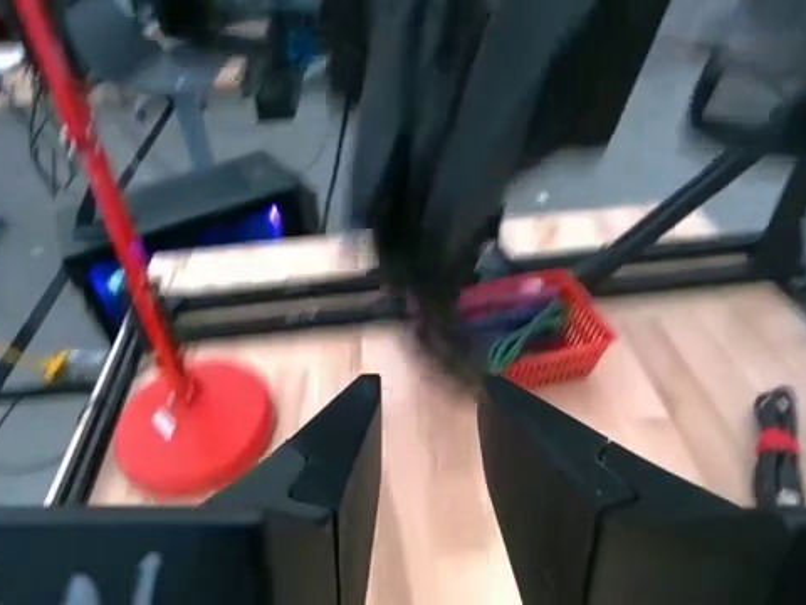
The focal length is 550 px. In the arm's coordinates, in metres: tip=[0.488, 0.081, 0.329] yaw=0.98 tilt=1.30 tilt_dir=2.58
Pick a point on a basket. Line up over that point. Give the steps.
Basket: pixel (565, 363)
Going straight down, the gripper lands at: (434, 402)
Gap right in the picture ≈ 0.128 m
Gap up in the picture ≈ 0.299 m
Picture right, in the arm's axes = (cos(yaw), sin(yaw)) = (cos(0.98), sin(0.98)) = (0.557, 0.830)
Picture up, in the arm's axes = (-sin(yaw), cos(yaw)) = (-0.830, 0.557)
Move = gap right × picture right + gap up × picture up = 0.128 × (0.557, 0.830) + 0.299 × (-0.830, 0.557) = (-0.177, 0.273) m
Goal = tip + move = (0.488, 0.081) + (-0.177, 0.273) = (0.311, 0.354) m
Distance to move = √((-0.177)² + 0.273²) = 0.325 m
Already lined up (within 0.02 m)? 0.325 ≥ 0.02, so no
